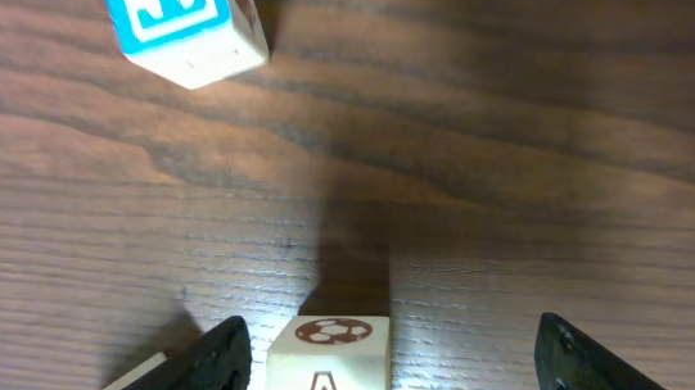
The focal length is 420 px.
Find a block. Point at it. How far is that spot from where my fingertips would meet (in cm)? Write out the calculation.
Where the fingertips would meet: pixel (384, 352), depth ≈ 9.5 cm
Block: pixel (328, 356), depth ≈ 10.3 cm
Forward = object depth - fingertip depth = 10.3 - 9.5 = 0.8 cm
Right of the fingertips ≈ -1.4 cm
Down from the fingertips ≈ 0.4 cm
Total distance = √(forward² + right² + down²) = √(0.8² + (-1.4)² + 0.4²) = 1.7 cm
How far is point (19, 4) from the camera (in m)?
0.136
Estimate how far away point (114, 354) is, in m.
0.136
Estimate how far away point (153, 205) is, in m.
0.135
